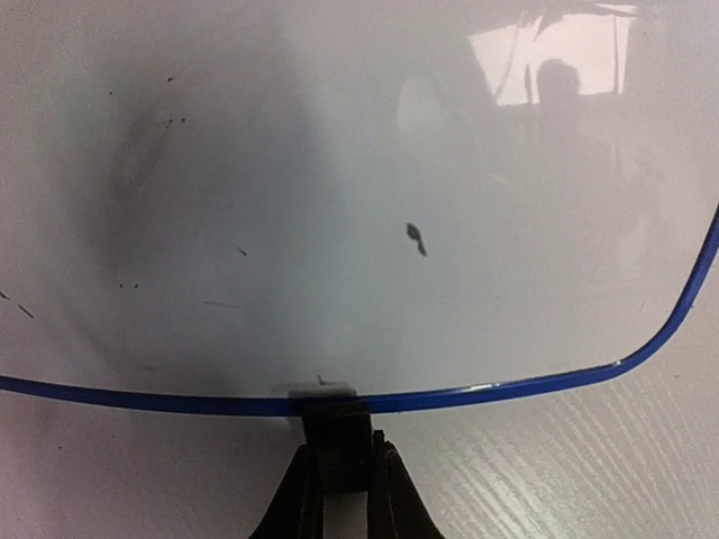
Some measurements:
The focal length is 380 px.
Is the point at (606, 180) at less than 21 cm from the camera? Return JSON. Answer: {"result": true}
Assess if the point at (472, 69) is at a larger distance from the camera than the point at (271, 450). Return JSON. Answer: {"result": true}
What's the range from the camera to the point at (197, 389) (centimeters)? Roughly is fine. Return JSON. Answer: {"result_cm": 11}
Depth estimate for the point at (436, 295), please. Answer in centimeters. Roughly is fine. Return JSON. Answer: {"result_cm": 11}
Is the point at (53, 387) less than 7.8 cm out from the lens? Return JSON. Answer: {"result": false}
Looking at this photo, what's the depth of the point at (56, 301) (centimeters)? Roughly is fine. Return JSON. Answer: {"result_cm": 12}
